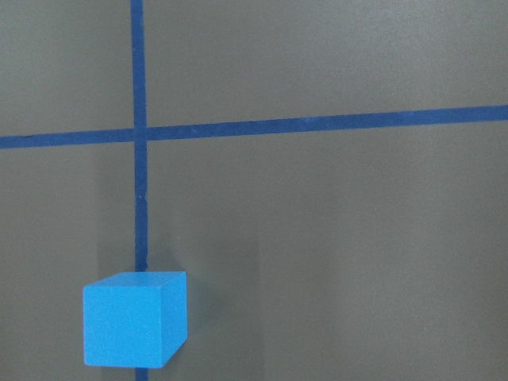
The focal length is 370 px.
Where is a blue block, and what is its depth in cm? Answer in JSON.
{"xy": [135, 311], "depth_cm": 21.9}
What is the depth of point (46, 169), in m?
0.285
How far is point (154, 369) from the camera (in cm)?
26.7
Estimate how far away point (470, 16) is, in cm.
24.5
